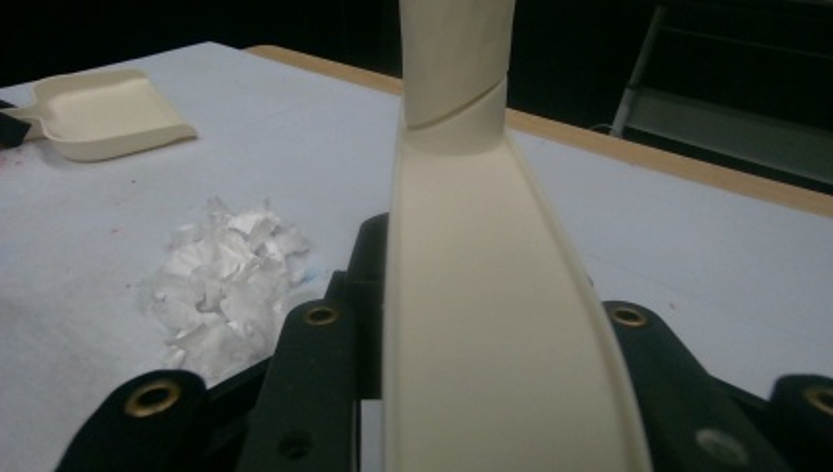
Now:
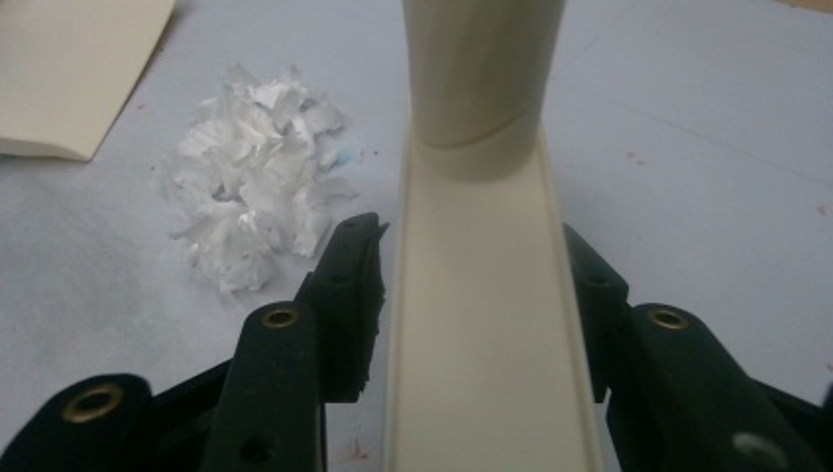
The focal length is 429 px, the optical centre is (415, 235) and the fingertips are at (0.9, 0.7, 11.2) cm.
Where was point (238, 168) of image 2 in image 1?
[225, 283]
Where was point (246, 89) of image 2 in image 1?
[226, 217]
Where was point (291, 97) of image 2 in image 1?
[264, 224]
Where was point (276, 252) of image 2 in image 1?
[259, 356]
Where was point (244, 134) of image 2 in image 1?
[223, 255]
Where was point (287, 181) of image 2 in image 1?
[269, 294]
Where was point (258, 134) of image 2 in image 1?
[237, 255]
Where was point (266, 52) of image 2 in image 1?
[235, 186]
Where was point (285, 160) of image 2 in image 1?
[265, 276]
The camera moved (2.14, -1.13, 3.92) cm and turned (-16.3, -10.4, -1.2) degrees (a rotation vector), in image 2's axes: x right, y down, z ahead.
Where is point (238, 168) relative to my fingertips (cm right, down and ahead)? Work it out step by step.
Same point in image 1: (225, 283)
Lens distortion: small
Without the rotation = (225, 283) rotated by (16.3, 10.4, 1.2) degrees = (311, 157)
Disparity in x = 311 - 238 = 73 px
Pixels from centre = 311 - 415 = -104 px
Depth = (focal length * move right - pixels from centre * move ahead) / disparity = (429 * 2.14 - (-104) * 3.92) / 73 = (918.06 - (-407.68)) / 73 = 1325.74 / 73 = 18.2 cm
Right of the camera = (x - centre x) * depth / focal length = (238 - 415) * 18.2 / 429 = -7.5 cm
Down from the camera = (y - centre y) * depth / focal length = (168 - 235) * 18.2 / 429 = -2.8 cm
From the fingertips = (right, down, depth) - fingertips = (-7.5, -2.8, 18.2) - (0.9, 0.7, 11.2) = (-8.4, -3.5, 7.0) cm
Between the fingers? no
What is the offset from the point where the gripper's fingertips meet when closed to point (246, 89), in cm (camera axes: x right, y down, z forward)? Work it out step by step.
Same point in image 1: (226, 217)
Lens distortion: small
Without the rotation = (226, 217) rotated by (16.3, 10.4, 1.2) degrees = (308, 91)
Disparity in x = 308 - 246 = 62 px
Pixels from centre = 308 - 415 = -107 px
Depth = (focal length * move right - pixels from centre * move ahead) / disparity = (429 * 2.14 - (-107) * 3.92) / 62 = (918.06 - (-419.44)) / 62 = 1337.5 / 62 = 21.6 cm
Right of the camera = (x - centre x) * depth / focal length = (246 - 415) * 21.6 / 429 = -8.5 cm
Down from the camera = (y - centre y) * depth / focal length = (89 - 235) * 21.6 / 429 = -7.4 cm
From the fingertips = (right, down, depth) - fingertips = (-8.5, -7.4, 21.6) - (0.9, 0.7, 11.2) = (-9.4, -8.1, 10.4) cm
Between the fingers? no
